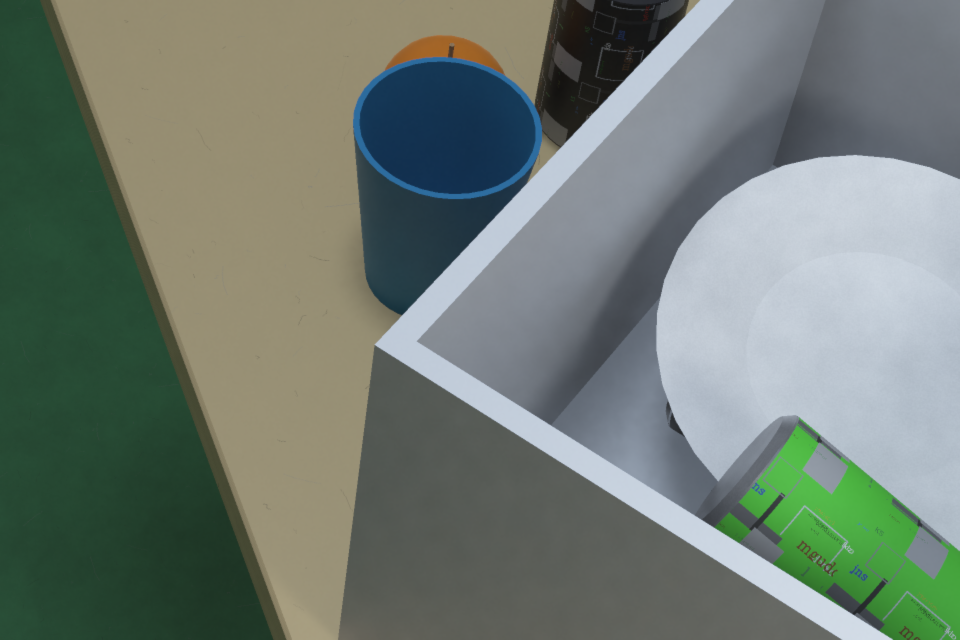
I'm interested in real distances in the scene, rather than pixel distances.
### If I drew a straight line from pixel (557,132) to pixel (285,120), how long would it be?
14.2 cm

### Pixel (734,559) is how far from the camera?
81.0 cm

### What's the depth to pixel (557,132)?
120.4 cm

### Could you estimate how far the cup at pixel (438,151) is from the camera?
113.4 cm

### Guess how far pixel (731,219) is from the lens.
105.4 cm

